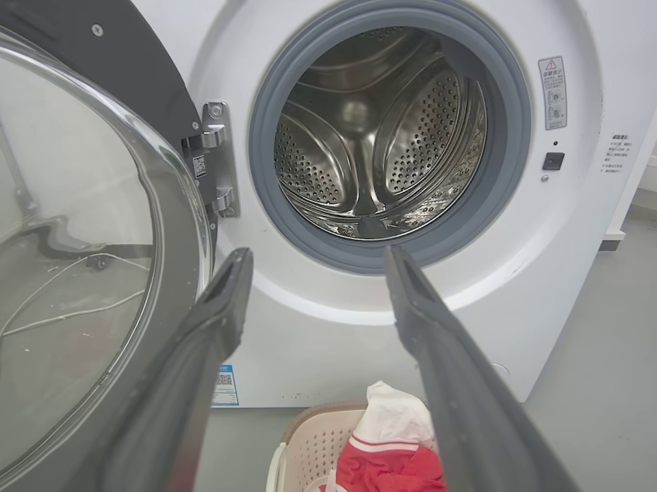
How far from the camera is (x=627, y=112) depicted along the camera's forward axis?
0.368m

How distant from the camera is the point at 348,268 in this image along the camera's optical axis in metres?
0.489

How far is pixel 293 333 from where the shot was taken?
0.524m

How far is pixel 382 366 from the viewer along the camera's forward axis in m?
0.565

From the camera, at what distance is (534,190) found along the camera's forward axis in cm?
43.6

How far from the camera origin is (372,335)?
0.529m

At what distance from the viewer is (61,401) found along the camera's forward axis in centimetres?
26.2

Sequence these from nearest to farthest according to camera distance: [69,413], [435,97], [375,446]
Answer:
[69,413] → [375,446] → [435,97]

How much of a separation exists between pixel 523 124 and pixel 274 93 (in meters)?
0.294

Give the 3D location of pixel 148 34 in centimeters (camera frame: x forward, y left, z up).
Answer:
(26.3, 14.7, 17.4)

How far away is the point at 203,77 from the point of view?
36.3cm

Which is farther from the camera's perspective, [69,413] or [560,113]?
[560,113]

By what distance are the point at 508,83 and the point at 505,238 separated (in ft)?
0.674

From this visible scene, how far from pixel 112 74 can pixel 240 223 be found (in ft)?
0.770

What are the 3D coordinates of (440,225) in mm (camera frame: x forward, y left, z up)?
(489, -161, 29)

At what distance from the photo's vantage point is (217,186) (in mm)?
417

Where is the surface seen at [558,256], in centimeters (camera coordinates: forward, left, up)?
(46.3, -31.8, -1.5)

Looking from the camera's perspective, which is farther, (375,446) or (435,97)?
(435,97)

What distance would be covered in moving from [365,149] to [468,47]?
17.67 inches

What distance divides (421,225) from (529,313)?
0.215 meters

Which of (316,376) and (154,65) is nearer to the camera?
(154,65)

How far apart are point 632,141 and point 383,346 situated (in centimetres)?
42.6

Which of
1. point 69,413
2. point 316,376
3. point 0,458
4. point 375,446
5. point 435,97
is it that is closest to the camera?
point 0,458
